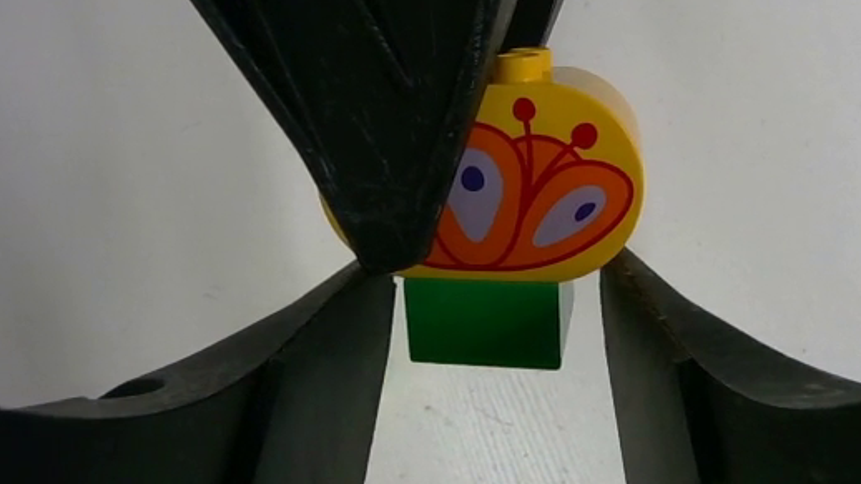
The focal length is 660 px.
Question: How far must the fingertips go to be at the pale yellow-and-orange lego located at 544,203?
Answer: about 3.4 centimetres

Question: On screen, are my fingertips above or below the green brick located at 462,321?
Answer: above

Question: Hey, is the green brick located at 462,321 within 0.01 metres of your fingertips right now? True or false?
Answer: false

